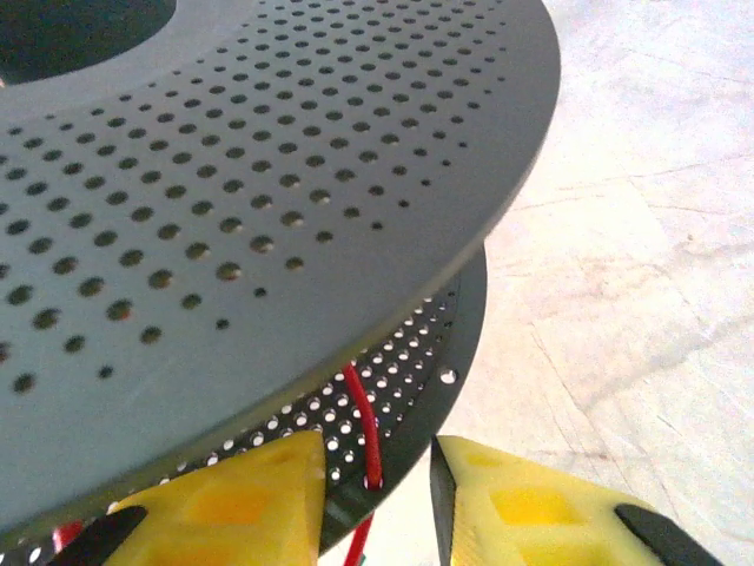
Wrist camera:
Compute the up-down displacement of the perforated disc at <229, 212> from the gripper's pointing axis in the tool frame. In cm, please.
Up by 5.5cm

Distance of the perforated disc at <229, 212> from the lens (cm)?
~5.7cm

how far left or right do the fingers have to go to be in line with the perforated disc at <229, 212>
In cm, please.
Left by 1.9cm

